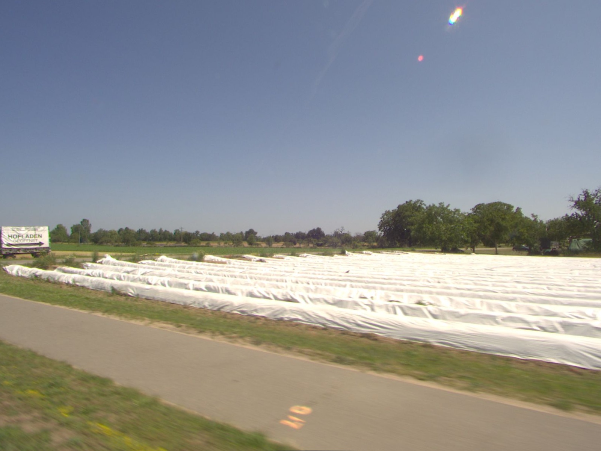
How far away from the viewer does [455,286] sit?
15.4 metres

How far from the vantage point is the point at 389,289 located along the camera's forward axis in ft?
48.7

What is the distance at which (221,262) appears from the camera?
29228 mm

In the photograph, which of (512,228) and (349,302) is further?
(512,228)

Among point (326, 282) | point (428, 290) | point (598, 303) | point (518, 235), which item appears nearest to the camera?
point (598, 303)

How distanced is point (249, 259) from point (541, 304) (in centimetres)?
2435

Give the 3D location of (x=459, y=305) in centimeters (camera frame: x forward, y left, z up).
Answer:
(1143, -501, -241)

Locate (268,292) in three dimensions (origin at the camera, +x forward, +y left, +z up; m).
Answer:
(12.87, 1.12, -2.27)

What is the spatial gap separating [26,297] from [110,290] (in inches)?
136

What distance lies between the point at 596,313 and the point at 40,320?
1362 centimetres

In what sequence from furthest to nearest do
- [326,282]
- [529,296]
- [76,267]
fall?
[76,267] → [326,282] → [529,296]

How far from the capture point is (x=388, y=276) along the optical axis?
1935cm

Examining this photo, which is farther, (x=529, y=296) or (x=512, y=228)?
(x=512, y=228)

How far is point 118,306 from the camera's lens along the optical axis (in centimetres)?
996

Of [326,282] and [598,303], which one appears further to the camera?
[326,282]

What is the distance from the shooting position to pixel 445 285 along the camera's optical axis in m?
15.6

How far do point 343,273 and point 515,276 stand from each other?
9872 millimetres

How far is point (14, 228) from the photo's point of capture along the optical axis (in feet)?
112

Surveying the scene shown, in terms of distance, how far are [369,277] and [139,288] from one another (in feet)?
36.9

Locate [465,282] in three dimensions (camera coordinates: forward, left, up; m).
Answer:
(17.01, -7.73, -2.56)

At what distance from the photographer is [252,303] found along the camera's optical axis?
10.9 meters

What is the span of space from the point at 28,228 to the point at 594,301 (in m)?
42.0

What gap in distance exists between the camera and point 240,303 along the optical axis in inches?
437
